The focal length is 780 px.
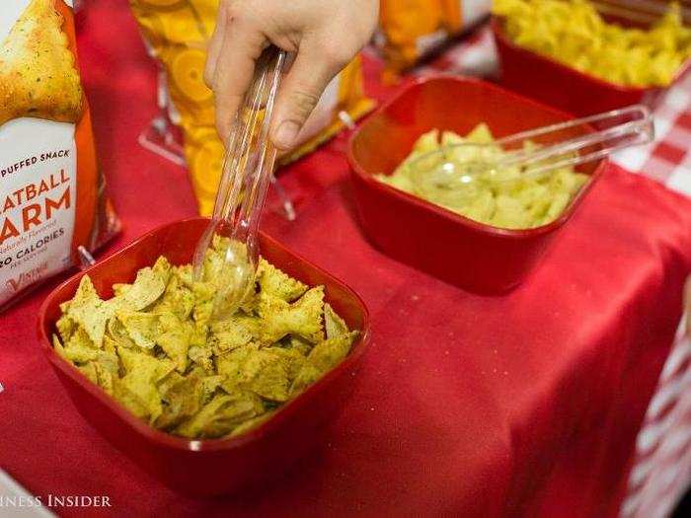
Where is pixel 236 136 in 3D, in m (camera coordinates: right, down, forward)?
(-0.10, -0.11, 0.68)

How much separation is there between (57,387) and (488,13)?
909 millimetres

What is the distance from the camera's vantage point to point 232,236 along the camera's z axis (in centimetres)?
68

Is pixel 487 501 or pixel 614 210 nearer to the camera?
pixel 487 501

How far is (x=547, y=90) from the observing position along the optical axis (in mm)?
1083

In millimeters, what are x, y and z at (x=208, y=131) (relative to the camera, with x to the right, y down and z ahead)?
(-153, -143, 871)

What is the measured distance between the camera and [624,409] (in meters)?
0.96

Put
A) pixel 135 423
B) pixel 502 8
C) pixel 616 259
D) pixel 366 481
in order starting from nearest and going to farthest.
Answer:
pixel 135 423, pixel 366 481, pixel 616 259, pixel 502 8

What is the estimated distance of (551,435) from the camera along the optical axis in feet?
2.57

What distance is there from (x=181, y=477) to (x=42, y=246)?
0.93 ft

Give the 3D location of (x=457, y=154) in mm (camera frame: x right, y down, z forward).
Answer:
(128, -120, 890)

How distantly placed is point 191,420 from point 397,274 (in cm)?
33

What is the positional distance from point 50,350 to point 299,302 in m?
0.21

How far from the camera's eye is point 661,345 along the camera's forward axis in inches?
38.0

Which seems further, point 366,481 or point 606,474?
point 606,474

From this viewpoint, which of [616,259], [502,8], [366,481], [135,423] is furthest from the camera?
[502,8]

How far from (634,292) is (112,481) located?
0.58 m

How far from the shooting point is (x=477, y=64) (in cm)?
121

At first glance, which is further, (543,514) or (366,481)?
(543,514)

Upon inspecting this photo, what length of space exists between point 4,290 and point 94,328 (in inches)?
5.6

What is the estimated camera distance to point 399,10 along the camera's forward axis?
43.1 inches

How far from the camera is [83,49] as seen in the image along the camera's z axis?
1.08 m

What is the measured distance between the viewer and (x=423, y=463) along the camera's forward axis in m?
0.66
